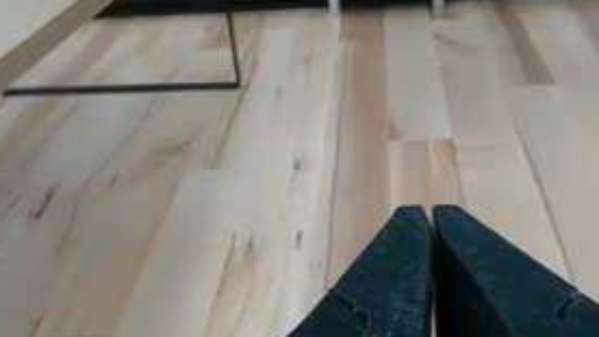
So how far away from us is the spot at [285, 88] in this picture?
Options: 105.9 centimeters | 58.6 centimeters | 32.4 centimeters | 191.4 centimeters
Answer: 58.6 centimeters
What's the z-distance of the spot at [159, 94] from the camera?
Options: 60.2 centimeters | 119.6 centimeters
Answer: 60.2 centimeters
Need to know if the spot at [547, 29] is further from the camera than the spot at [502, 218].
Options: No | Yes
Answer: Yes
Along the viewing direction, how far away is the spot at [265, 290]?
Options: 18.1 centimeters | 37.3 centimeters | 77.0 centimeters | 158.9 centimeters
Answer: 37.3 centimeters
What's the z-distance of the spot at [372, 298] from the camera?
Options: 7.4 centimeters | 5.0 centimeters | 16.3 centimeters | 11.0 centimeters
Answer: 7.4 centimeters
